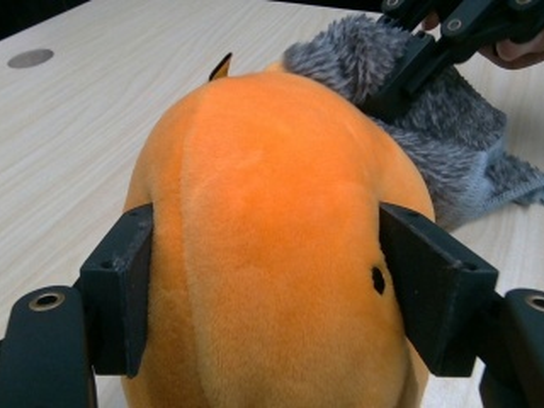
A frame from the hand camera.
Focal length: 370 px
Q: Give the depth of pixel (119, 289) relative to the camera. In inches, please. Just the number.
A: 2.5
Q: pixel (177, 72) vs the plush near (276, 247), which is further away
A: pixel (177, 72)
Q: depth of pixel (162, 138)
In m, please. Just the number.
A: 0.099
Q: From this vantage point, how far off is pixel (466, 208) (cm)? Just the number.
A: 17.5
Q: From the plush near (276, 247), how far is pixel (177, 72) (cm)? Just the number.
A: 32.3
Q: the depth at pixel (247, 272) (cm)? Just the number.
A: 7.6
